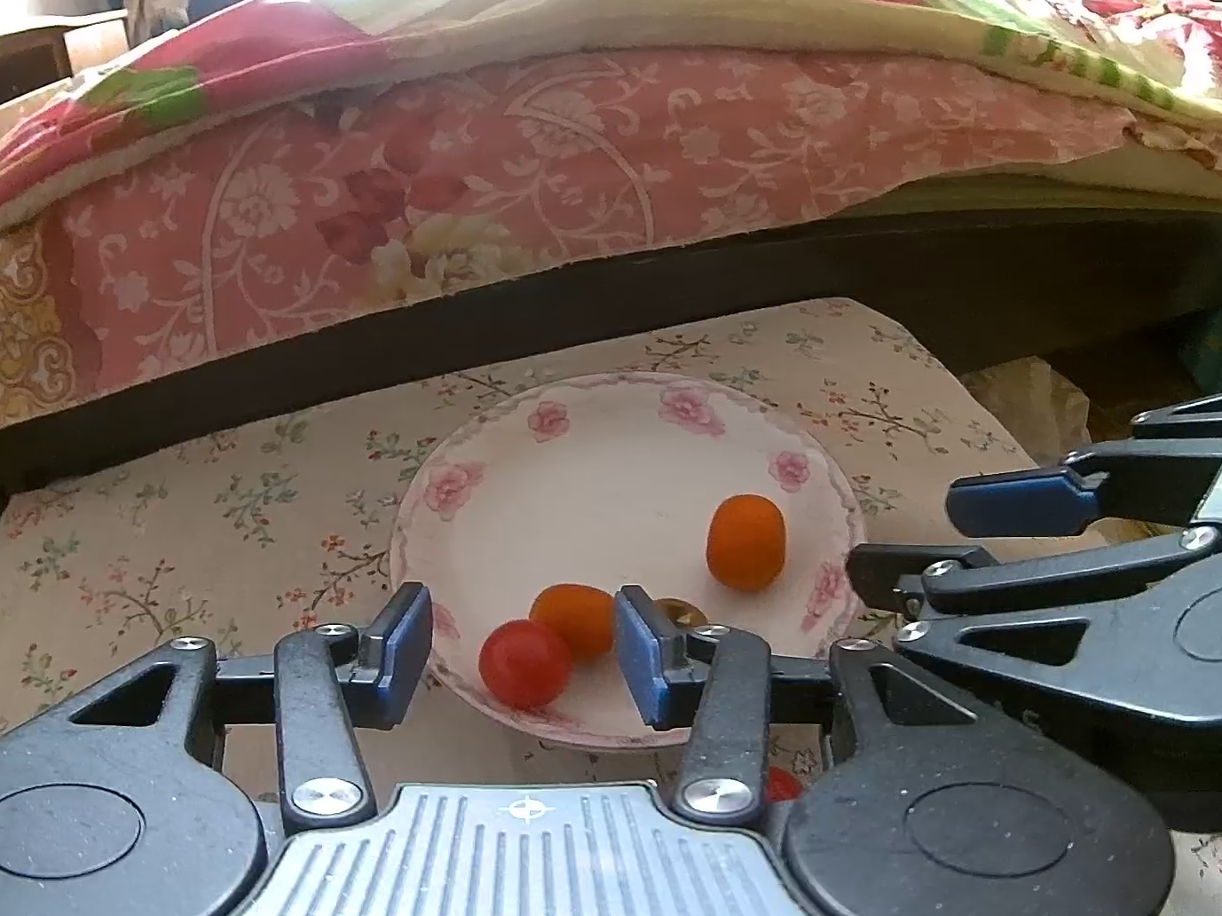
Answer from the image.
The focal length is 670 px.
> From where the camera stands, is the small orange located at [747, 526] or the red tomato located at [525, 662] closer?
The red tomato.
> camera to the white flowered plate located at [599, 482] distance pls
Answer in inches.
11.7in.
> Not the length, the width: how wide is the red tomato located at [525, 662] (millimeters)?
29mm.
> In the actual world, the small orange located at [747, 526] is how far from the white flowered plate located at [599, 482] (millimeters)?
82mm.
